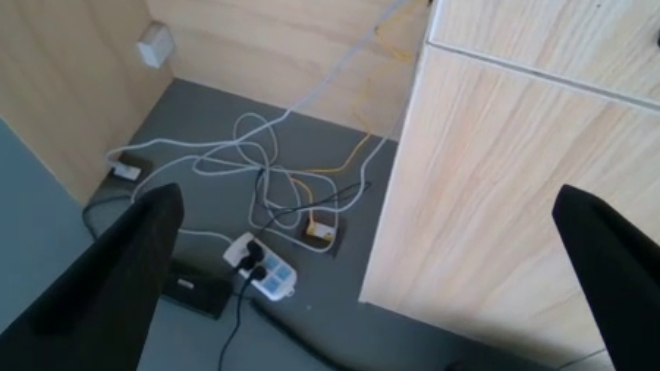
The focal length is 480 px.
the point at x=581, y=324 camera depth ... 30.2 in
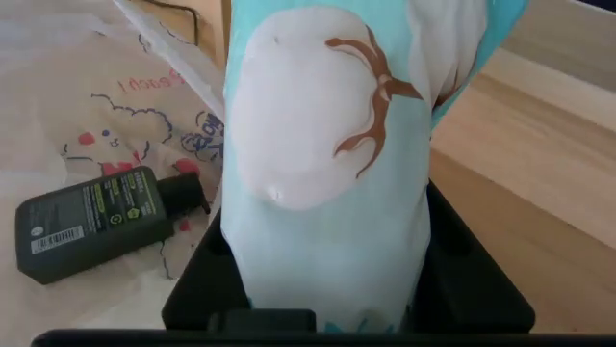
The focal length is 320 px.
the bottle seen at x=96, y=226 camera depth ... 9.4 in
